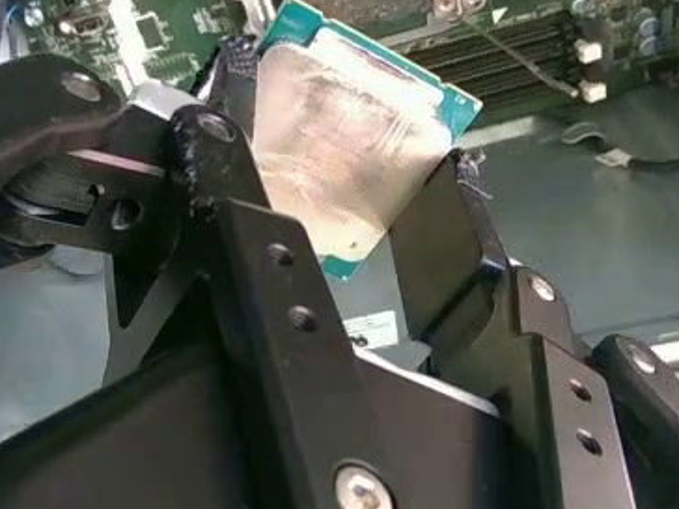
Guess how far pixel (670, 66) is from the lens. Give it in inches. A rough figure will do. Somewhere near 13 in.
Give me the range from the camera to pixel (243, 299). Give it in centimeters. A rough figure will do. About 8 cm.
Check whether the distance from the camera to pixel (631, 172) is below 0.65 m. Yes.
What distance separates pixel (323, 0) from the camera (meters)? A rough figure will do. Approximately 0.30 m.
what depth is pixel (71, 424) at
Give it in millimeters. About 64 mm.
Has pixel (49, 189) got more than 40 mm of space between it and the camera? Yes.
